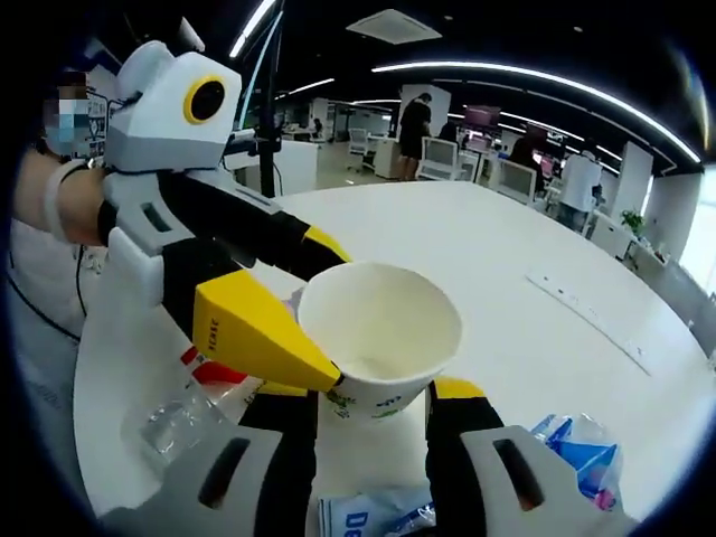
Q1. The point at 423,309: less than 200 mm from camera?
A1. Yes.

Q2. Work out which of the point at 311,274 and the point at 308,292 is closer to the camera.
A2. Between the point at 311,274 and the point at 308,292, the one closer to the camera is the point at 308,292.

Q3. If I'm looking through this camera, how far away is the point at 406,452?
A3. Relative to the camera, the point at 406,452 sits at a depth of 111 mm.

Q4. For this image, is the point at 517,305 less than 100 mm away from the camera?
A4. No.

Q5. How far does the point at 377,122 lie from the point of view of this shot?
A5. The picture puts the point at 377,122 at a depth of 4888 mm.

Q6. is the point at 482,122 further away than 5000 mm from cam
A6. No.

